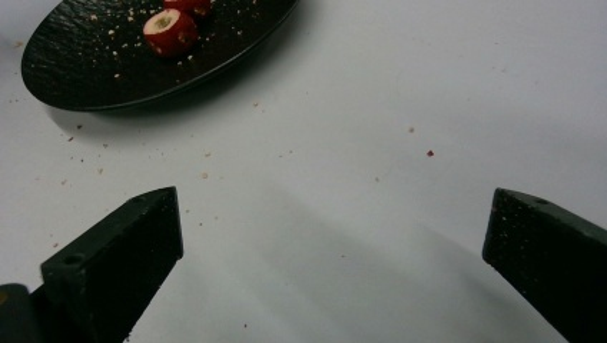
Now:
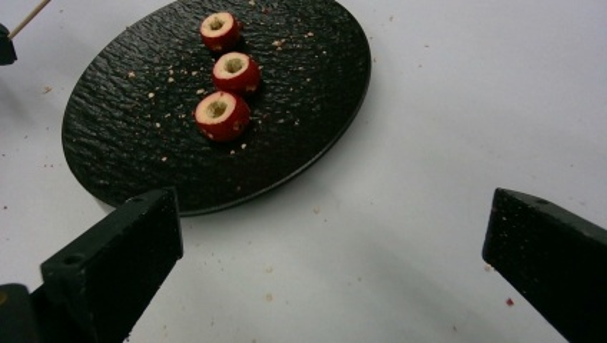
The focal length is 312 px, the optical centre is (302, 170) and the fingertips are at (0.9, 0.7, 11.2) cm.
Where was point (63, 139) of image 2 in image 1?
[23, 66]
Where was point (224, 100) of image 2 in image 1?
[170, 14]
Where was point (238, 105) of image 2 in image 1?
[182, 17]
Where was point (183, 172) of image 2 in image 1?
[131, 82]
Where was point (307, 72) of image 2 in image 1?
out of view
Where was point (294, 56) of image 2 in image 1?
out of view
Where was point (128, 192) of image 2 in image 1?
[78, 98]
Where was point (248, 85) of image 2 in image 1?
[196, 7]
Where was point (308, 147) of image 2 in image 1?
[245, 45]
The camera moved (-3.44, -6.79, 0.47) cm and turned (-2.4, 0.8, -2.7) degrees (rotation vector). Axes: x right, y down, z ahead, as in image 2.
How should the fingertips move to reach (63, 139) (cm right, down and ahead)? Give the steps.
Match in image 1: (23, 66)
Lens distortion: small
With the camera's turn undone = (23, 66) rotated by (2.4, -0.8, 2.7) degrees = (16, 36)
Disparity in y = 36 - 139 = -103 px
Pixels from centre = 36 - 170 = -134 px
Depth = (focal length · move down - pixels from centre · move ahead) / disparity = (312 · (-6.79) - (-134) · 0.47) / (-103) = (-2118.48 - (-62.98)) / (-103) = -2055.5 / (-103) = 20.0 cm
Right of the camera ≈ -15.5 cm
Down from the camera ≈ -2.1 cm
Offset = (right, down, depth) - fingertips = (-15.5, -2.1, 20.0) - (0.9, 0.7, 11.2) = (-16.4, -2.8, 8.8) cm
Between the fingers? no
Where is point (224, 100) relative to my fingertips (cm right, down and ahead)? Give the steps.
Match in image 1: (170, 14)
Lens distortion: small
With the camera's turn undone = (170, 14) rotated by (2.4, -0.8, 2.7) degrees = (170, -10)
Disparity in y = -10 - 100 = -110 px
Pixels from centre = -10 - 170 = -180 px
Depth = (focal length · move down - pixels from centre · move ahead) / disparity = (312 · (-6.79) - (-180) · 0.47) / (-110) = (-2118.48 - (-84.6)) / (-110) = -2033.88 / (-110) = 18.5 cm
Right of the camera = (x - centre x) · depth / focal length = (224 - 302) · 18.5 / 312 = -4.6 cm
Down from the camera = (y - centre y) · depth / focal length = (100 - 170) · 18.5 / 312 = -4.2 cm
Offset = (right, down, depth) - fingertips = (-4.6, -4.2, 18.5) - (0.9, 0.7, 11.2) = (-5.5, -4.9, 7.3) cm
Between the fingers? no
